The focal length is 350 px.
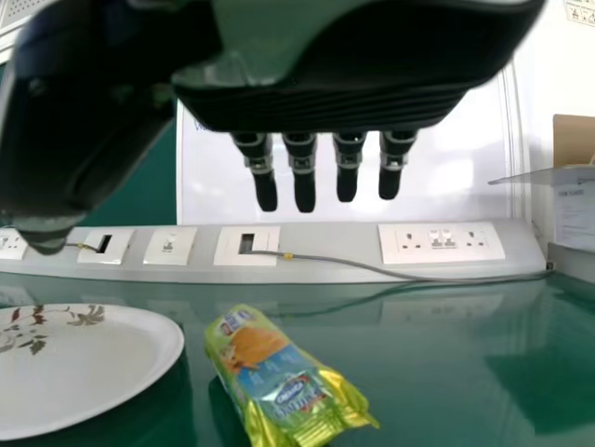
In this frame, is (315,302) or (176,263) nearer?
(315,302)

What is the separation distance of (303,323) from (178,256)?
0.32 meters

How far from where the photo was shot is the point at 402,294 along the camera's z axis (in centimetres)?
47.7

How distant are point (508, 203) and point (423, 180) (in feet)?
0.59

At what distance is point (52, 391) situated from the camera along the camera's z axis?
0.593 feet

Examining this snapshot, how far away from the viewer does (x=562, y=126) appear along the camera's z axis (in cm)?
52.7

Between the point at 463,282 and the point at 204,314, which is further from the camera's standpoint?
the point at 463,282

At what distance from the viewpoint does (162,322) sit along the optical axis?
1.041 feet

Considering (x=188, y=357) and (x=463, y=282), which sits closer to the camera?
(x=188, y=357)

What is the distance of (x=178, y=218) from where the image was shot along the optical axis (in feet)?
2.19

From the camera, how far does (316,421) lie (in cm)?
14.6

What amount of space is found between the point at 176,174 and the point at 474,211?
0.59 metres

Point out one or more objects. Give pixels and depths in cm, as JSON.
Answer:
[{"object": "floral plate", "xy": [85, 373], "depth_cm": 21.6}, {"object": "green tabletop", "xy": [446, 345], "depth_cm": 29.4}]

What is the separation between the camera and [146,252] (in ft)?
1.96

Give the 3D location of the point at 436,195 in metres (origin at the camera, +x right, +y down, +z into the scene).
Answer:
(0.226, -0.054, 0.638)

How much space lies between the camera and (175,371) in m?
0.25

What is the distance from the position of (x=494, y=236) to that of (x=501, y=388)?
42.7 centimetres

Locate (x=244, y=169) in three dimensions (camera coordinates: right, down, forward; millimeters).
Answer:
(-141, -105, 659)
